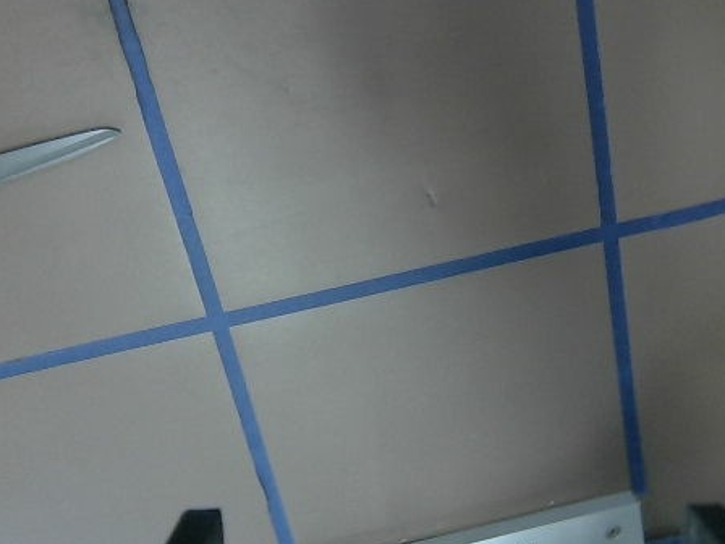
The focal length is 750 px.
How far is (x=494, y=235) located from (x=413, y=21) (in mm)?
131

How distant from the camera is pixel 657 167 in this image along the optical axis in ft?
1.423

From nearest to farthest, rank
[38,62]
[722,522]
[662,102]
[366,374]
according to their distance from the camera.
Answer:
[722,522] < [38,62] < [662,102] < [366,374]

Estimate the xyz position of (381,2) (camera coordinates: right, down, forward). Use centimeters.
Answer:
(1.0, -14.2, 39.1)

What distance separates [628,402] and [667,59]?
0.219 metres

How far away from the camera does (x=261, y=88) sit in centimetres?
40.2

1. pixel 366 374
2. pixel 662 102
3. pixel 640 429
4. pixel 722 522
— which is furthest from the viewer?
pixel 640 429

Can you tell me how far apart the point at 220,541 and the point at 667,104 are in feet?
1.216

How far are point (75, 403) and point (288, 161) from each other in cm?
19.7

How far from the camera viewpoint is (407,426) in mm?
482

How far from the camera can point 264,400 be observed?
1.534 ft

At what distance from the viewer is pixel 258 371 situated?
1.509 feet

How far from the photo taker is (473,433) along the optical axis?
487 mm

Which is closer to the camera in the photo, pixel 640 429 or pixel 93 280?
pixel 93 280

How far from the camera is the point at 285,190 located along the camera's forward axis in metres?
0.422

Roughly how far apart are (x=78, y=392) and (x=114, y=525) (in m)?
0.097

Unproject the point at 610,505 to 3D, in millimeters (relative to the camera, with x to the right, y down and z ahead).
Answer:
(168, 158, 505)

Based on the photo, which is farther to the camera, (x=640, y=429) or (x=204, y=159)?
(x=640, y=429)

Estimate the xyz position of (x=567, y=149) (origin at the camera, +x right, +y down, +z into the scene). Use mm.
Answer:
(118, -71, 426)

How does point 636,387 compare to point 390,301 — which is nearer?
point 390,301

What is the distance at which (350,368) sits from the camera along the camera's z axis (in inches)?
18.28

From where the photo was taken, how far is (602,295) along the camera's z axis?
460 millimetres

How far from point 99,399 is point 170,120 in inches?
6.91
